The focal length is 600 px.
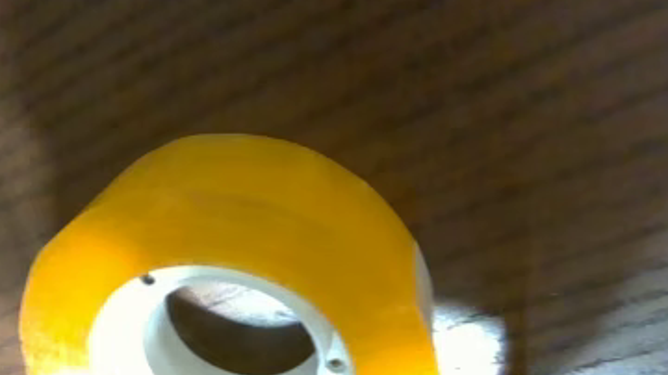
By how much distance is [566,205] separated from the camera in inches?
3.24

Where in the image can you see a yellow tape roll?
(240, 327)

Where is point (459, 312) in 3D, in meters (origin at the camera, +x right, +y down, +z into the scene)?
(0.018, 0.019, 0.091)

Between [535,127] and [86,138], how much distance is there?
6.1 cm

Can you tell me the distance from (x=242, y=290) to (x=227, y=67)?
3.4cm

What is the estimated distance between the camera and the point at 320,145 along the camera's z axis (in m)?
0.08

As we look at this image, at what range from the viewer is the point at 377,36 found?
76 mm

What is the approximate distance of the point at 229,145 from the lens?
79 mm

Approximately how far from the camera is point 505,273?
0.09 m

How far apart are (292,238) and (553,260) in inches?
1.51

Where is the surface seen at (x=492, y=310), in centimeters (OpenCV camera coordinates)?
(2.3, 1.8, 9.0)

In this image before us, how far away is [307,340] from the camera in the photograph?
0.09 metres

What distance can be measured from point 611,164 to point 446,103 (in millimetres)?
22

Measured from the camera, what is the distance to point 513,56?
0.247 feet

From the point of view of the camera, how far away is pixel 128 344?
0.08m
